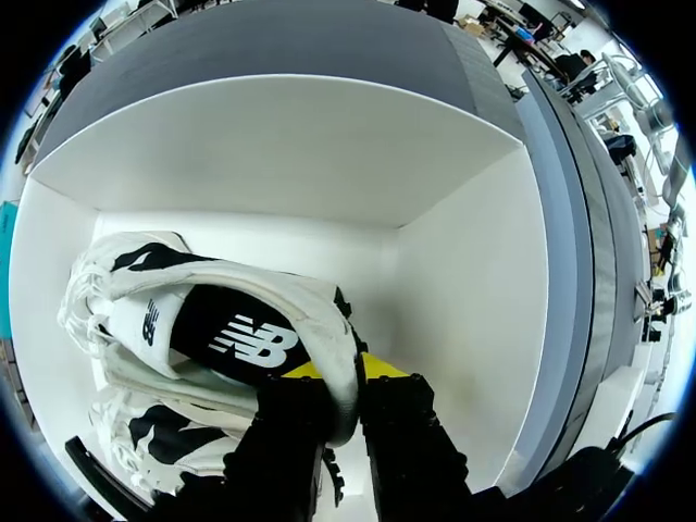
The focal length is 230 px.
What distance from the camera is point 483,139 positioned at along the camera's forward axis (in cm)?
6.3

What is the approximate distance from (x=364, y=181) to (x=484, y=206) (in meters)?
0.061

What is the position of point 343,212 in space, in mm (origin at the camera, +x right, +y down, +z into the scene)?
(-2, -39, 165)

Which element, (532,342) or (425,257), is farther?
(425,257)

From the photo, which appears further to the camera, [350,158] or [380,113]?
[350,158]

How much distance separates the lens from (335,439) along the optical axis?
0.245 ft

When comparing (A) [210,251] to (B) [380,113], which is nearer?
(B) [380,113]

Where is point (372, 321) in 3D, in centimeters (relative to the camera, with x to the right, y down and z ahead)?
(2.2, 4.5, 18.6)

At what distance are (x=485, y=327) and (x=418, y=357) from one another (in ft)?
0.219

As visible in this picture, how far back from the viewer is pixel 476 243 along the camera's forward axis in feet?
0.300

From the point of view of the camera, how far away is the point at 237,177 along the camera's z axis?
0.117 m

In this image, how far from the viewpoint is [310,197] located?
143 mm

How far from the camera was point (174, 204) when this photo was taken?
0.156m

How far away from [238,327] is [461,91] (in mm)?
407

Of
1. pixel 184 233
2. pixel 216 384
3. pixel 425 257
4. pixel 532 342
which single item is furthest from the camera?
pixel 184 233

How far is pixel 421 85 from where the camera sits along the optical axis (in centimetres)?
23.0

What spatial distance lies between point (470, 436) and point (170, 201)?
0.254m

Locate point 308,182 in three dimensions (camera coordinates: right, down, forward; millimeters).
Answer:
(-21, -47, 122)

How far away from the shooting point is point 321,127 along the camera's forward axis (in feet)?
0.243

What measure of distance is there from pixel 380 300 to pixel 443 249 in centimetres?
8.0

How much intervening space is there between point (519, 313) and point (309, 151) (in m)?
0.105

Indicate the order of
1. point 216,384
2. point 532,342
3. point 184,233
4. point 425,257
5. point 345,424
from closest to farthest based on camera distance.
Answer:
point 532,342, point 345,424, point 216,384, point 425,257, point 184,233

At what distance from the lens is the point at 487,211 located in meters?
0.083
